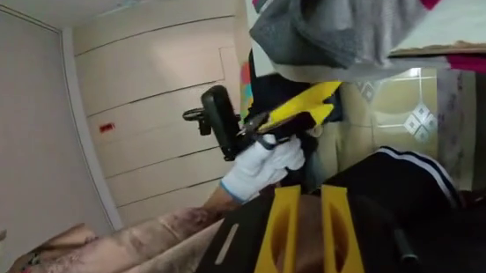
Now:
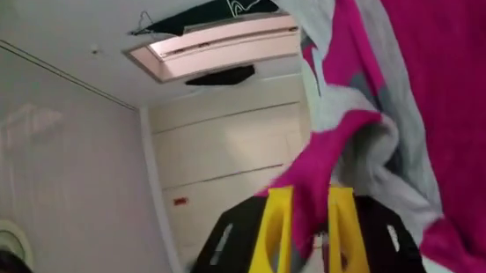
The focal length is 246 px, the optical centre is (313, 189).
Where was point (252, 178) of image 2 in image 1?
[181, 97]
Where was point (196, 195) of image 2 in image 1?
[122, 118]
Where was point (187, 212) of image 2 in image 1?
[114, 138]
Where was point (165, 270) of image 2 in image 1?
[96, 206]
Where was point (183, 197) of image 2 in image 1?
[109, 123]
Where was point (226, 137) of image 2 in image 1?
[154, 54]
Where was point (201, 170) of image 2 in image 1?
[127, 91]
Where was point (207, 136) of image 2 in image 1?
[134, 54]
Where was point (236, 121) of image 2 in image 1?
[166, 36]
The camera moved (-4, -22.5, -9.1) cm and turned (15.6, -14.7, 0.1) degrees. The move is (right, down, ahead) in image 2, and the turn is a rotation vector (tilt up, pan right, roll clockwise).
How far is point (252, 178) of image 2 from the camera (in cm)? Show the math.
In image 1: (181, 97)
Lens distortion: too large to triangulate
Depth by eye ≈ 406.1 cm
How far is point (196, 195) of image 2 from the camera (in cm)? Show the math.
In image 1: (122, 118)
Lens distortion: too large to triangulate
Depth by eye ≈ 393.2 cm
